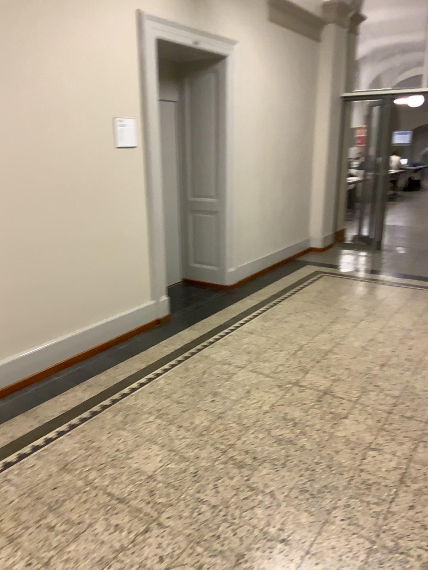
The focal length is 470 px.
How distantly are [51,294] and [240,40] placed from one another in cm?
310

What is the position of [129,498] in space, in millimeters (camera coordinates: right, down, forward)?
(-374, 984, 2109)

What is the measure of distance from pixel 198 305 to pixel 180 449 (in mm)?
2282

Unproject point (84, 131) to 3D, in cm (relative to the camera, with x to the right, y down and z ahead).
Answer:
(-89, -102, 326)

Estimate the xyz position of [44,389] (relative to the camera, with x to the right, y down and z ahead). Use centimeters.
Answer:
(-109, 72, 304)

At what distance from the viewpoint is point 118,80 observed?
345 centimetres

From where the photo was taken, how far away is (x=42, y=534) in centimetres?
191

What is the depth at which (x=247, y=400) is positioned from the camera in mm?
2916

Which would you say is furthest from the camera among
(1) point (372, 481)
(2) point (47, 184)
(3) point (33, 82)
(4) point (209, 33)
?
(4) point (209, 33)

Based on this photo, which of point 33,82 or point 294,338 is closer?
point 33,82

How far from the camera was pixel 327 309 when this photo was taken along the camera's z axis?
14.5 feet

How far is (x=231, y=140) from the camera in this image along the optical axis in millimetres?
4777

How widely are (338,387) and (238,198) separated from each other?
2.52 meters

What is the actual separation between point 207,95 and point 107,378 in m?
3.08

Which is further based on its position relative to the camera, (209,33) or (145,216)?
(209,33)

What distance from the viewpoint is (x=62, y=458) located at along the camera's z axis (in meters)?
2.38

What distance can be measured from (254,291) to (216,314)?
0.74 m

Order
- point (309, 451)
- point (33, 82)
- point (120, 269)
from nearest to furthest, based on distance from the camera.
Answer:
point (309, 451)
point (33, 82)
point (120, 269)

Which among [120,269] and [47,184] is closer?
[47,184]

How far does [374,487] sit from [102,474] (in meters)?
1.28

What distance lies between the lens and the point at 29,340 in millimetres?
3145

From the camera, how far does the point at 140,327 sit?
4008 millimetres

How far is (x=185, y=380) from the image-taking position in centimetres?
318
